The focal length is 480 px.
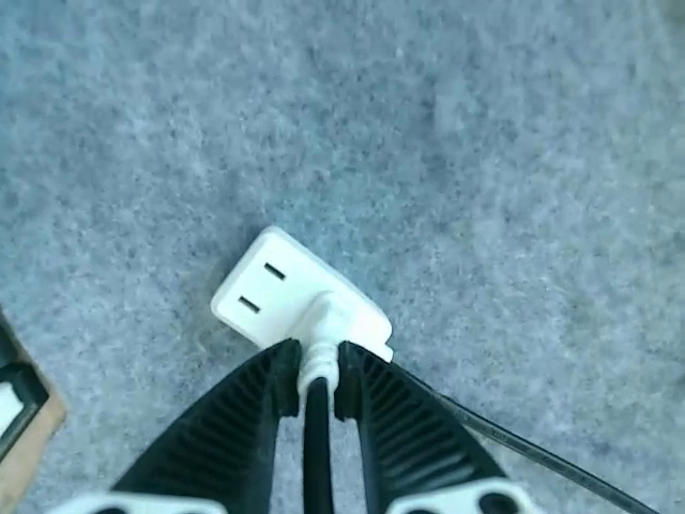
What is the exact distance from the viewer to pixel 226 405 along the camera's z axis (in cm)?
9.9

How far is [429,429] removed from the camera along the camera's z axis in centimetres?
9.3

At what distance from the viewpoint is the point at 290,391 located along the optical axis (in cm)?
11.4

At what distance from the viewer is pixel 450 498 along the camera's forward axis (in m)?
0.078

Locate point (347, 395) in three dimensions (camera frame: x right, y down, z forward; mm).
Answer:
(-2, 33, 115)

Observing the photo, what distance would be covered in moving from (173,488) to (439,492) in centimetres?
4.3

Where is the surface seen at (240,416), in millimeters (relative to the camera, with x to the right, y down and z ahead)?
(-23, 31, 96)

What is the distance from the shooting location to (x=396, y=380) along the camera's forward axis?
10.8 centimetres

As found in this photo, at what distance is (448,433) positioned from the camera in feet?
0.305

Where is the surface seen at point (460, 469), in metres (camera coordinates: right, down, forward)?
(0.019, 0.037, 0.084)

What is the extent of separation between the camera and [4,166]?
151mm

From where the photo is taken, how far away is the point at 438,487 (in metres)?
0.080

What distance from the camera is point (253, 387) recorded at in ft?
0.342
